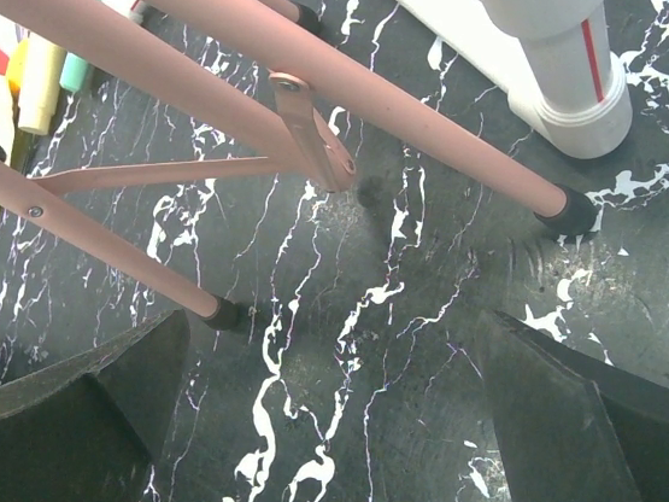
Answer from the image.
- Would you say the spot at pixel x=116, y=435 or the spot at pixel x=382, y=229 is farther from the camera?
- the spot at pixel x=382, y=229
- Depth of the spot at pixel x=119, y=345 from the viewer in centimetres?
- approximately 11.1 cm
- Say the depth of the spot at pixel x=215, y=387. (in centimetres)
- approximately 33.1 cm
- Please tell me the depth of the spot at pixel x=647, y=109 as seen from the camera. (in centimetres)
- approximately 22.8 cm
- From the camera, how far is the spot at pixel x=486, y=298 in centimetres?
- approximately 25.0 cm
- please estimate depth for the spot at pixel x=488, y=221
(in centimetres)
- approximately 25.6 cm
